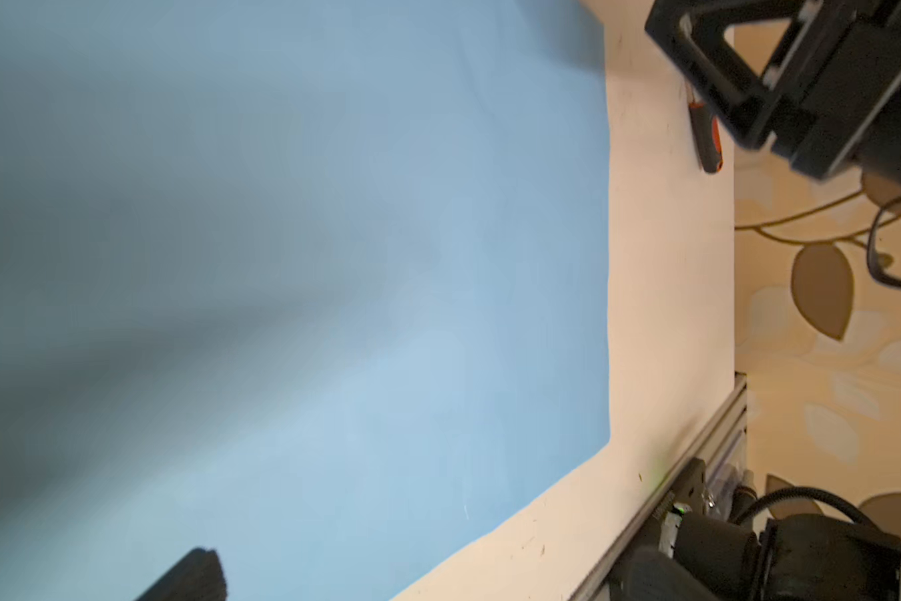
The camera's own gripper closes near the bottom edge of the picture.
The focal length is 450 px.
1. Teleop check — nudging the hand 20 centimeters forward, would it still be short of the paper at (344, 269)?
no
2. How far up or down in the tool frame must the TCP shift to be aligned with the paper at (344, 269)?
up 2.9 centimeters
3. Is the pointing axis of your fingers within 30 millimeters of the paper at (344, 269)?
no
